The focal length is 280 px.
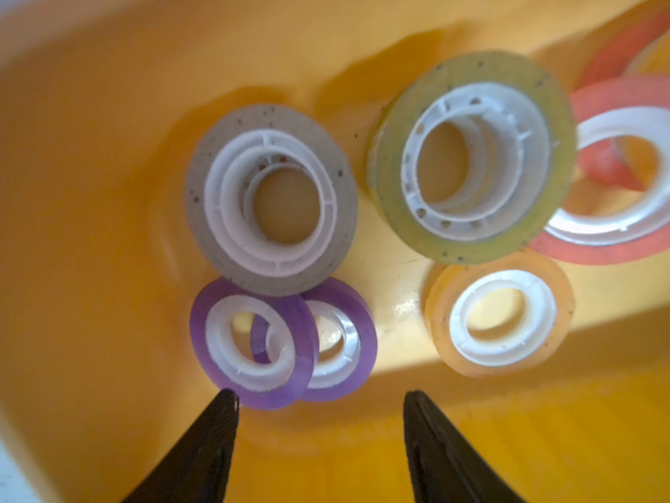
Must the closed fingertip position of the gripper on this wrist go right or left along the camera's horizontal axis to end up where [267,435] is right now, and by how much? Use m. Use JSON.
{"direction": "left", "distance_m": 0.028}

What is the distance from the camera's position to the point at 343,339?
0.125m

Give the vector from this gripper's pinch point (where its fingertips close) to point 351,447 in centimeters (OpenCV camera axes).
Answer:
(1.4, 3.9, 4.2)

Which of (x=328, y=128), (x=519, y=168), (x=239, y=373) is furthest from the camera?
(x=239, y=373)

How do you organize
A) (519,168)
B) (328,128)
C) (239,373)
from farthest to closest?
1. (239,373)
2. (328,128)
3. (519,168)

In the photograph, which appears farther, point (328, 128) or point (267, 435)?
point (267, 435)

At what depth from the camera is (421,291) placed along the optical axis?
0.399ft

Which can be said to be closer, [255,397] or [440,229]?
[440,229]

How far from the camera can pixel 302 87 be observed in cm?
9.9

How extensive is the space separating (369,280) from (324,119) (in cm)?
6.2

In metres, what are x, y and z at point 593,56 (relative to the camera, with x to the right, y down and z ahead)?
(0.085, -0.060, 0.098)

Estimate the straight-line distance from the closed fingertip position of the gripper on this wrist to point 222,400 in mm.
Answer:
31

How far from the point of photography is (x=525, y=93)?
2.83 inches

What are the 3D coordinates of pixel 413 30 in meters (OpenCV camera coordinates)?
(0.026, -0.069, 0.095)

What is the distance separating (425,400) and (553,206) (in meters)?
0.063

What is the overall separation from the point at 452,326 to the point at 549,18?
106 millimetres

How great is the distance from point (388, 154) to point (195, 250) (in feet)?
0.279

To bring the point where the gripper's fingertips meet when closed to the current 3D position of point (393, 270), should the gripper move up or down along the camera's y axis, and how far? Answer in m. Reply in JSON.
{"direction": "up", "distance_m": 0.042}

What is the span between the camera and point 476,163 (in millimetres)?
100

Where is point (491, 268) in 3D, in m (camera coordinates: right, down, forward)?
(0.061, 0.006, 0.114)

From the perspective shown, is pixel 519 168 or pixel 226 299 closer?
pixel 519 168

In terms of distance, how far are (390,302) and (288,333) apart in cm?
4.5

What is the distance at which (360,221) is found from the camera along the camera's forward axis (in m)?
0.113

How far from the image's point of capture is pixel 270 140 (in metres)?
0.077

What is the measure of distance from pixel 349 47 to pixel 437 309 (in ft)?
0.325

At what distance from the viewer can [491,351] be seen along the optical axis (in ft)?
0.419

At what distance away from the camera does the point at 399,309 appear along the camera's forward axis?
0.124m
